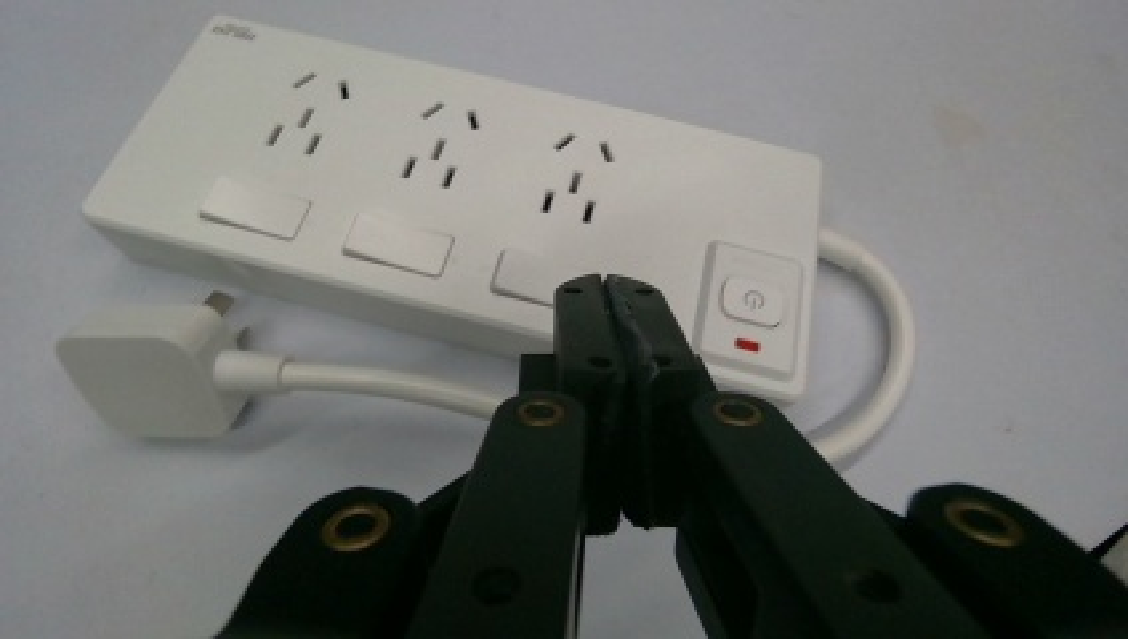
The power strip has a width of 9 cm.
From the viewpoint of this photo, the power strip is 18 cm away.
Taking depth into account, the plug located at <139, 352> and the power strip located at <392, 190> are 8 cm apart.
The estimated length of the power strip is 21 cm.
